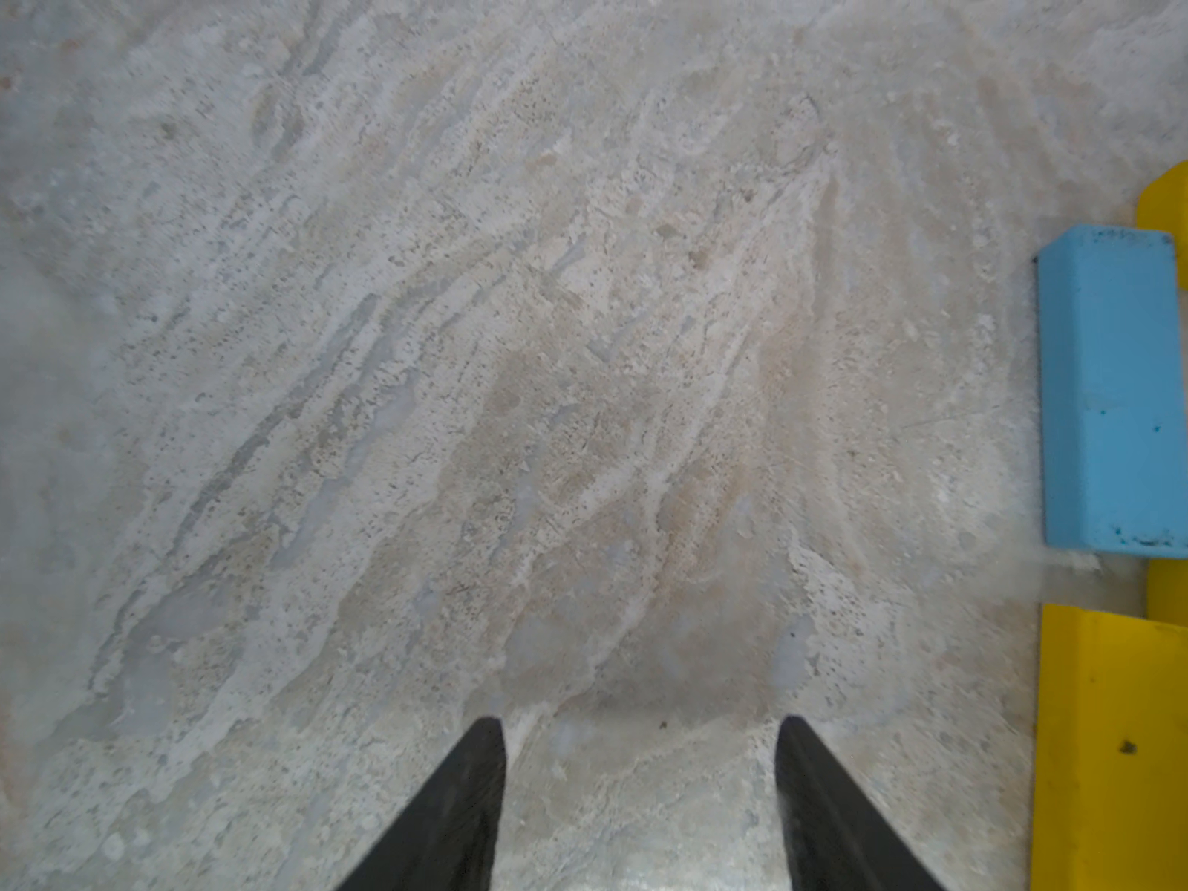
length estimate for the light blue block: 3.4 inches
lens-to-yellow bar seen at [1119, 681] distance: 4.9 inches
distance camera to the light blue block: 5.5 inches
